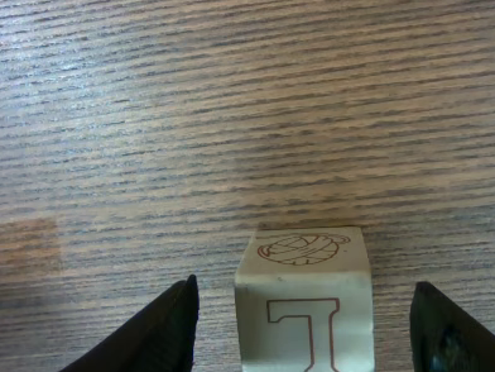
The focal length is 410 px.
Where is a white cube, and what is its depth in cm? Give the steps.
Pixel: (303, 280)
Edges: (236, 306), (372, 303)
Size in the image = sqrt((372 - 236)**2 + (306 - 303)**2) = 136 px
Real size ~ 2.8 cm
Depth = focal length * real size / size in the image = 410 * 2.8 / 136 = 8.4 cm
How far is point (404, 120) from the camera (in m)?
0.11
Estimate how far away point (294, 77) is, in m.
0.11
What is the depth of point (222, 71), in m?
0.11
